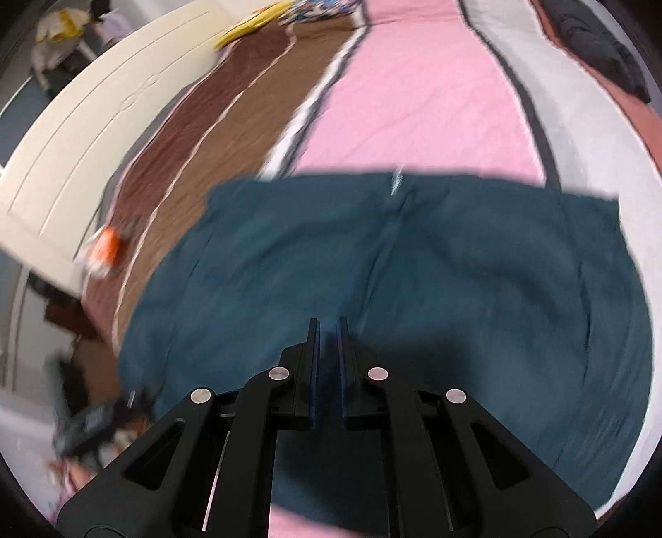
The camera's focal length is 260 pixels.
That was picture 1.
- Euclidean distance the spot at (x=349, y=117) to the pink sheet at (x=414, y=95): 11.4 centimetres
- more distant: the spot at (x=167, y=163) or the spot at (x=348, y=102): The spot at (x=167, y=163)
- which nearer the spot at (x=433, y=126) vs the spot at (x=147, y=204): The spot at (x=433, y=126)
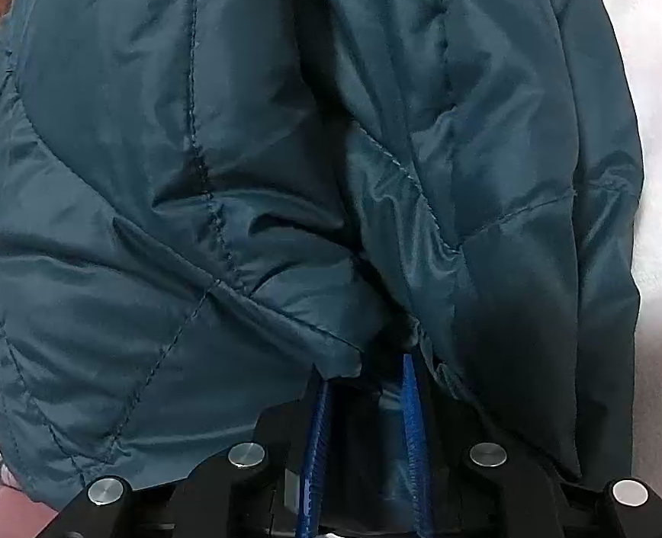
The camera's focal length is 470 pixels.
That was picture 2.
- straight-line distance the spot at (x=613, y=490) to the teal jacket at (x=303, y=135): 10.1 centimetres
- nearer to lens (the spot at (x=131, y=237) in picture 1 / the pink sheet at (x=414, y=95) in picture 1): The pink sheet at (x=414, y=95) in picture 1
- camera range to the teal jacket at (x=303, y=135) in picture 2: 10.9 centimetres
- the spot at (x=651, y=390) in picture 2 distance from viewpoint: 10.8 centimetres
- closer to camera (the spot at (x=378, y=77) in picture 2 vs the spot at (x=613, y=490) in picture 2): The spot at (x=613, y=490) in picture 2
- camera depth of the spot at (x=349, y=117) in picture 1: 34.6 centimetres
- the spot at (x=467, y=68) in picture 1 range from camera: 31.4 centimetres
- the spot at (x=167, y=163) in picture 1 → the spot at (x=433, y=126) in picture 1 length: 64.7 centimetres
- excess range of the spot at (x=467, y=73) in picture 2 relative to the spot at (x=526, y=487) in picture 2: 2.7 centimetres
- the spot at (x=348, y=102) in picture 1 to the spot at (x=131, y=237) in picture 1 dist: 57.7 centimetres
